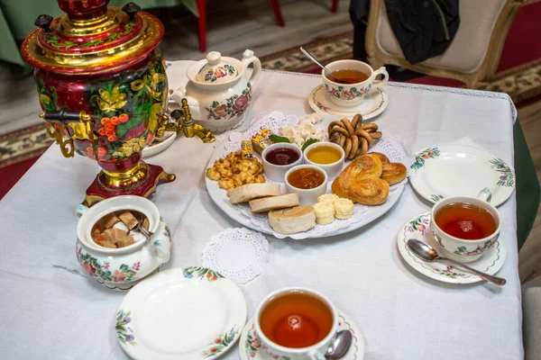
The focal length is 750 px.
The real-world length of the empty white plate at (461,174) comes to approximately 16.0 cm.
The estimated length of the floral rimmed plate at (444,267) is 14.1 cm.
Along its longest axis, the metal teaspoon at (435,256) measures 14.2 cm.
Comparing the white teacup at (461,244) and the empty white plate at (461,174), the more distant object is the empty white plate.
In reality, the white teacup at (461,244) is 9.0 cm wide.
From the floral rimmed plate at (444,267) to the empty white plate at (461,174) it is 20.7 cm.
